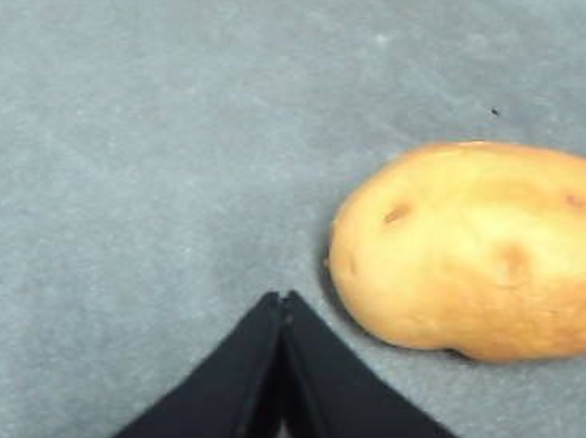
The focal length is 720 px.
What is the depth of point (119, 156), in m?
0.277
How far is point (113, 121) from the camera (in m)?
0.291
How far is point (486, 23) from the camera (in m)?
0.352
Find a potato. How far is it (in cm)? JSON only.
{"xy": [499, 249], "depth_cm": 18.9}
